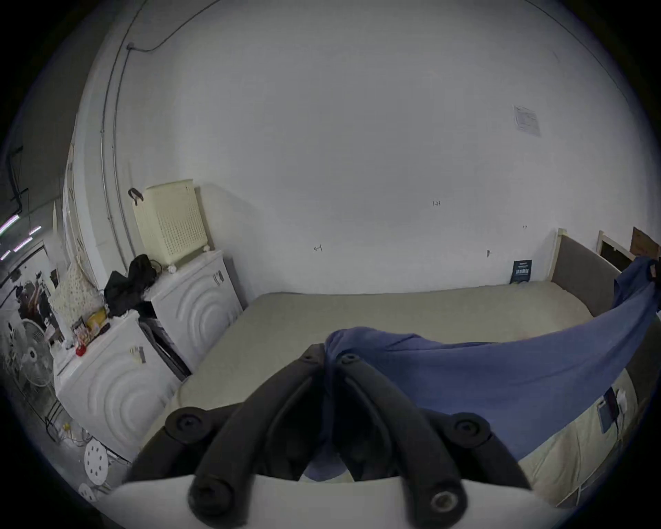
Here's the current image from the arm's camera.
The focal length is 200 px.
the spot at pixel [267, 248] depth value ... 115.0 centimetres
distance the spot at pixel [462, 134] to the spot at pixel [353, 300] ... 103.5 centimetres
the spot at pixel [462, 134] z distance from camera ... 66.3 centimetres
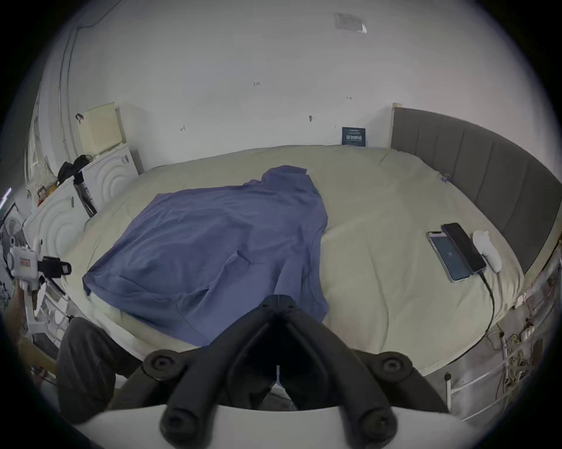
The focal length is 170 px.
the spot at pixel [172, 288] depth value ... 25.1 centimetres
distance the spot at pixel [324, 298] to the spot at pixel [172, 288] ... 26.7 centimetres
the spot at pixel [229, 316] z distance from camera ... 20.4 centimetres
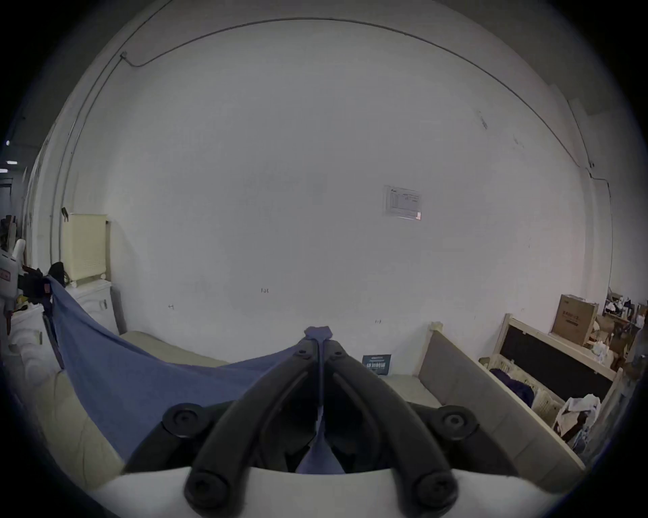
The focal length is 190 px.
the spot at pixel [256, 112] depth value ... 84.9 centimetres
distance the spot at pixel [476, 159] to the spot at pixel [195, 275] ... 188.1 centimetres
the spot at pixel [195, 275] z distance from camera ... 93.1 centimetres
